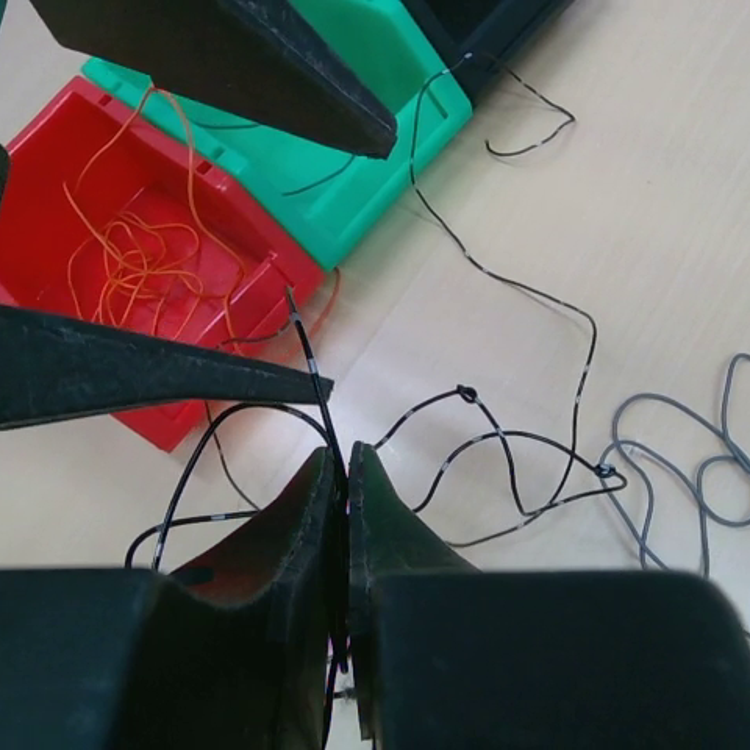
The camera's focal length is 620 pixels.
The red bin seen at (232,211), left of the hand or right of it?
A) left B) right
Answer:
A) left
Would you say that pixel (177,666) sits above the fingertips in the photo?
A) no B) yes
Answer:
A) no
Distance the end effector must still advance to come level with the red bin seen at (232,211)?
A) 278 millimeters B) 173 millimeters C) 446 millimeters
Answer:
B) 173 millimeters
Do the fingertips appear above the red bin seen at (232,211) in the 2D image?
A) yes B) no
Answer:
B) no
